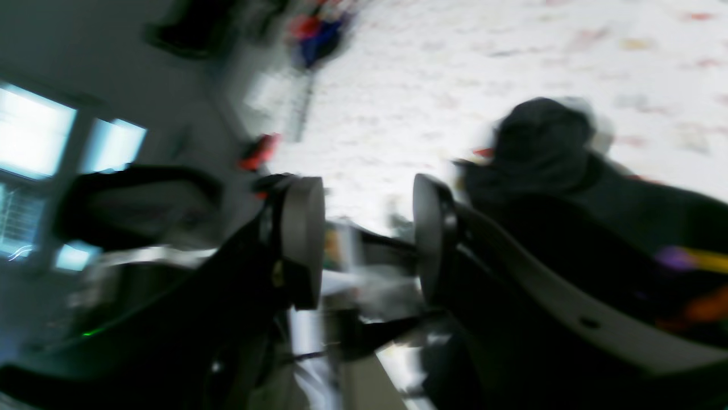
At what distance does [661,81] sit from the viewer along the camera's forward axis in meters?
0.193

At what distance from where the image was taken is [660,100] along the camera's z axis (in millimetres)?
190

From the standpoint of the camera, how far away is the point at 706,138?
17.0 centimetres

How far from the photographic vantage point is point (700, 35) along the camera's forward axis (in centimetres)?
18.5

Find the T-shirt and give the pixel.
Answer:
[540, 154]

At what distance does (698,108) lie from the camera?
176mm

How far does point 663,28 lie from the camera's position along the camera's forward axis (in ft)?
0.661

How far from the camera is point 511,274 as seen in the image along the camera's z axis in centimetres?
6.5
